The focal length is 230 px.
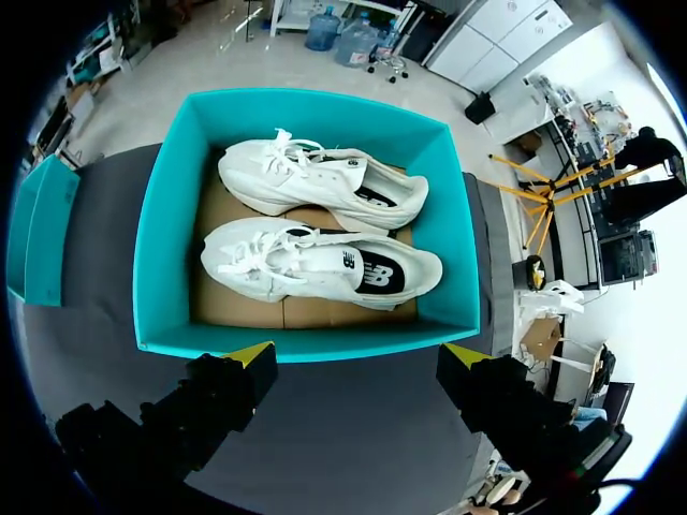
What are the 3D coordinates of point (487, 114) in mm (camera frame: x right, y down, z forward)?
(1295, -1503, 1610)

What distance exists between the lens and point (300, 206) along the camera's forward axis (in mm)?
325

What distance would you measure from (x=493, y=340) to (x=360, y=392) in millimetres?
320

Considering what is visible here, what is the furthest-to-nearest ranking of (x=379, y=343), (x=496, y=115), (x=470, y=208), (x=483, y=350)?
(x=496, y=115) → (x=470, y=208) → (x=483, y=350) → (x=379, y=343)

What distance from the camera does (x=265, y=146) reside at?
0.790 feet

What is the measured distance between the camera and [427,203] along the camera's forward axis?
335 millimetres

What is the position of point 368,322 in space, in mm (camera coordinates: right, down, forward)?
(16, 88, 333)

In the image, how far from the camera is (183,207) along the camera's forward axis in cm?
22.5

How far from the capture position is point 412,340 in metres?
0.215

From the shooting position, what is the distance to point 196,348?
0.151m

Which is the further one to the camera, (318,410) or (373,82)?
(373,82)

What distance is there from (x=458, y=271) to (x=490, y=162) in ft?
6.752

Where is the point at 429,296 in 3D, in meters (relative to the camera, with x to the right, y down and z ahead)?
(0.109, 0.050, 0.331)

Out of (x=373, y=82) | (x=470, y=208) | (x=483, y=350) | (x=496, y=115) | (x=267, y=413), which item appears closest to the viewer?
(x=267, y=413)

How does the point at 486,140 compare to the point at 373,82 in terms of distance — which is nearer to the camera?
the point at 373,82

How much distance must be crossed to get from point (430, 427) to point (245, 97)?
62.2cm

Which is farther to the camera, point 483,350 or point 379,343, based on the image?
point 483,350

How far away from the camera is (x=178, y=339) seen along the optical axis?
0.162 m

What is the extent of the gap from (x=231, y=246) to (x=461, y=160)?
1.846 m

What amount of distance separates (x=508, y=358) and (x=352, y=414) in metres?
0.320

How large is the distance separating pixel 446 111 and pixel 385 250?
82.85 inches

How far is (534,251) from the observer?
173.4 cm

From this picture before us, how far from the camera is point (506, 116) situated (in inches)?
63.56
